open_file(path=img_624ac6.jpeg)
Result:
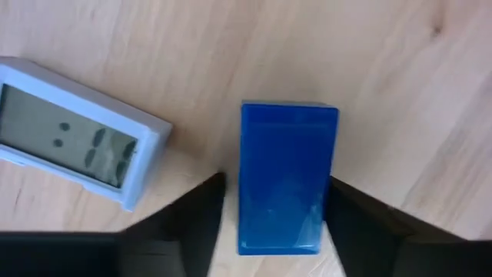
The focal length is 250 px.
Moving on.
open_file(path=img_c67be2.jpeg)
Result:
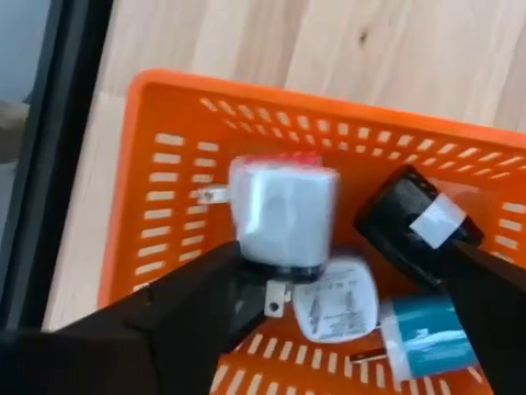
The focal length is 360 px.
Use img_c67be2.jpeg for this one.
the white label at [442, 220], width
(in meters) Close to 0.016m.
